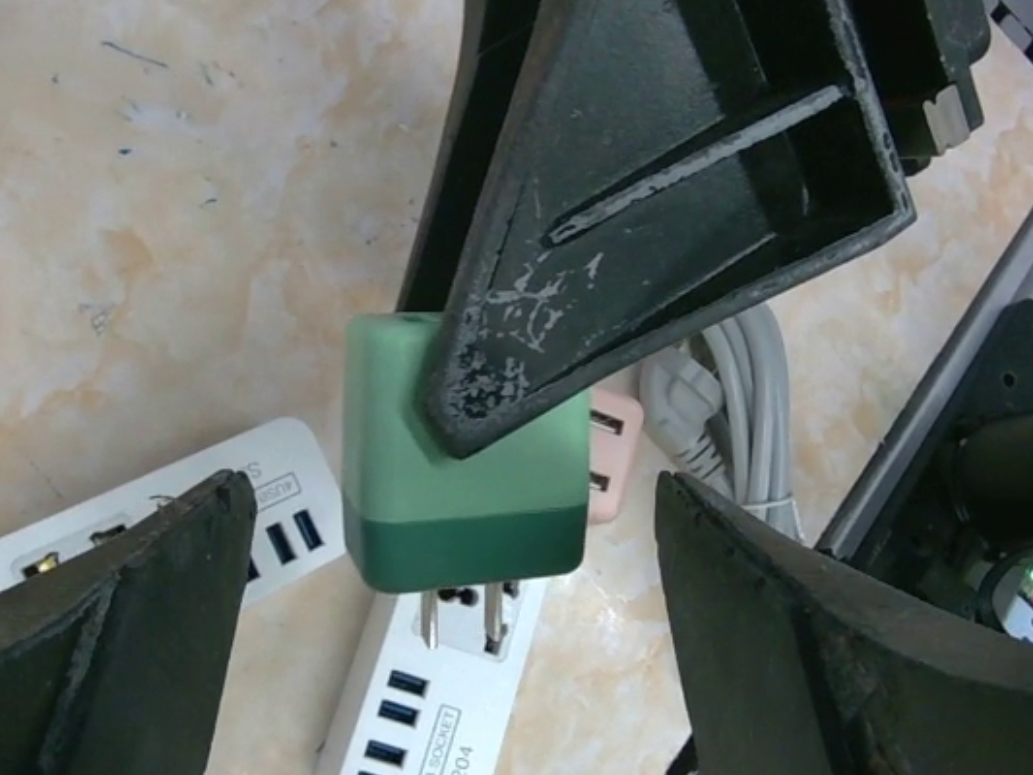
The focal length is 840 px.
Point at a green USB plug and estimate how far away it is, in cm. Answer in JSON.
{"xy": [458, 522], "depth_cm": 14.1}
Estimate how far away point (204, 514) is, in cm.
12.2
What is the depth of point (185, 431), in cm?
28.7
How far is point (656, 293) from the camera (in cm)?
13.5
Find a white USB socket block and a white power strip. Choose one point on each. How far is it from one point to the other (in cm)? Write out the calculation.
White USB socket block: pixel (417, 729), depth ≈ 26.2 cm
White power strip: pixel (276, 452), depth ≈ 26.4 cm
Gap across the image ≈ 9.8 cm
Depth gap = 26.4 − 26.2 = 0.2 cm
Distance = √(gap across the image² + depth gap²) = √(9.8² + 0.2²) = 9.8 cm
